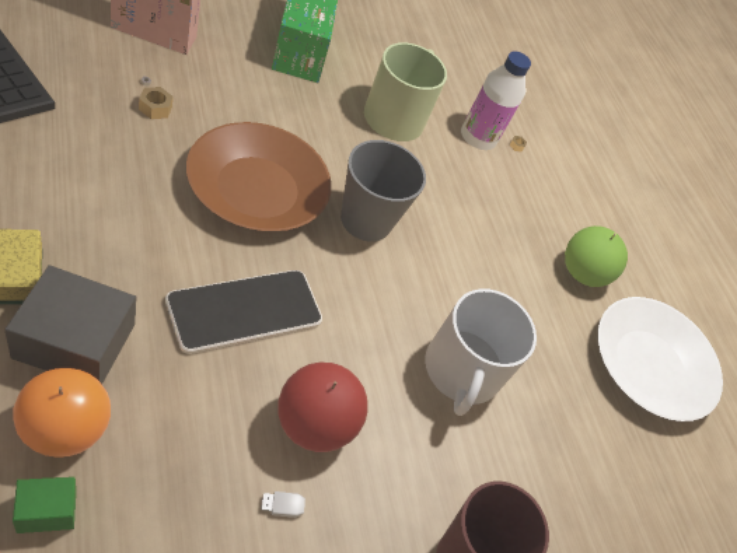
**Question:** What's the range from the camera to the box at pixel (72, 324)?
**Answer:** ~64.4 cm.

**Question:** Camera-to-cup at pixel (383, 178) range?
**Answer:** ~85.6 cm.

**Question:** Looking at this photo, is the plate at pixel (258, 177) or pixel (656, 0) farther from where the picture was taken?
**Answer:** Pixel (656, 0).

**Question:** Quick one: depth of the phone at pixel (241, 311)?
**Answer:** ~74.4 cm.

